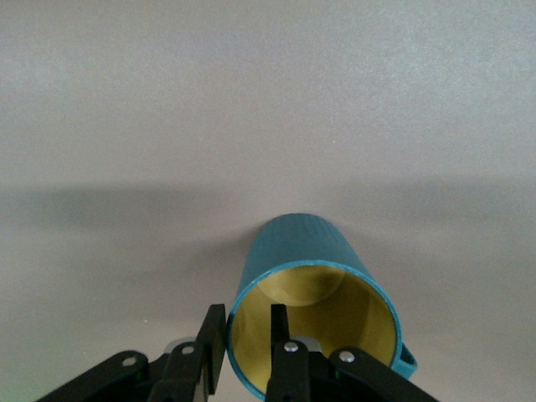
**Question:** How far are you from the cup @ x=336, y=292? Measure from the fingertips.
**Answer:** 86 millimeters in a straight line.

